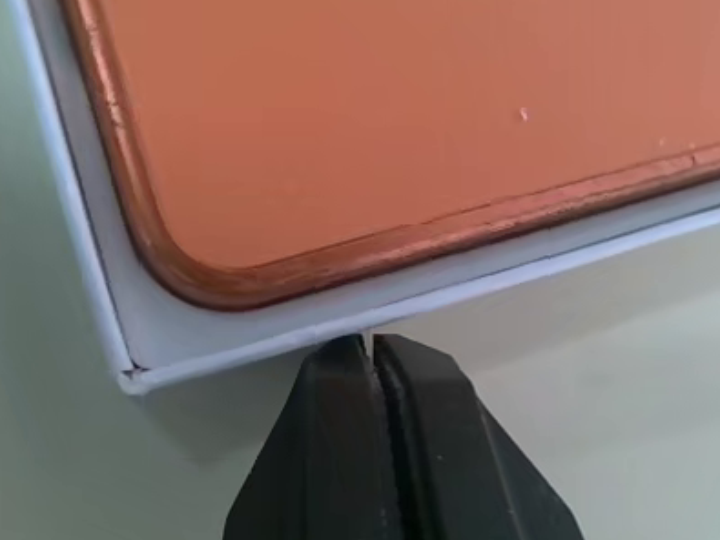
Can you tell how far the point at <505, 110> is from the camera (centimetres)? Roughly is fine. 10 cm
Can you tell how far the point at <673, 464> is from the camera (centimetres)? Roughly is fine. 12 cm
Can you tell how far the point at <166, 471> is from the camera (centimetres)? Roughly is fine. 9 cm
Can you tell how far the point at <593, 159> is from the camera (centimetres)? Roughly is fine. 10 cm
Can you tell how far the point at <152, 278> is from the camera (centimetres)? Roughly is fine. 9 cm
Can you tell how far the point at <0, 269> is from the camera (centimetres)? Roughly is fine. 10 cm
